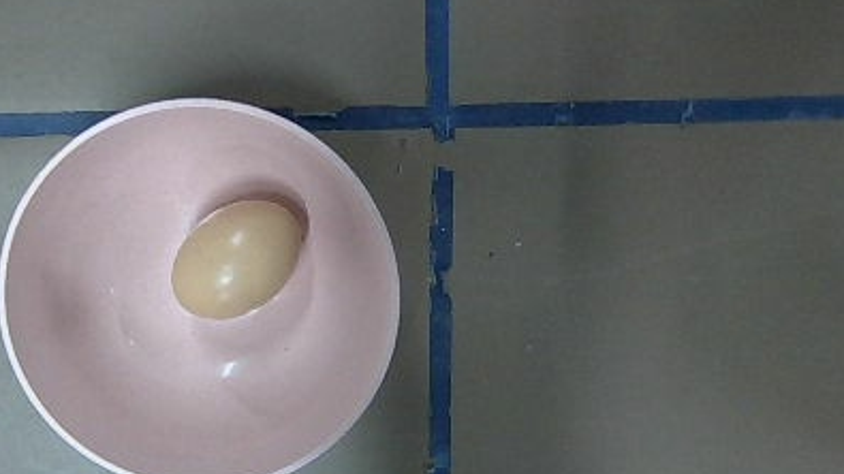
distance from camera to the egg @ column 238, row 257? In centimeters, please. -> Roughly 40.2 centimeters from the viewpoint.
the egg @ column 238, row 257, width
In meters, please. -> Close to 0.059 meters.
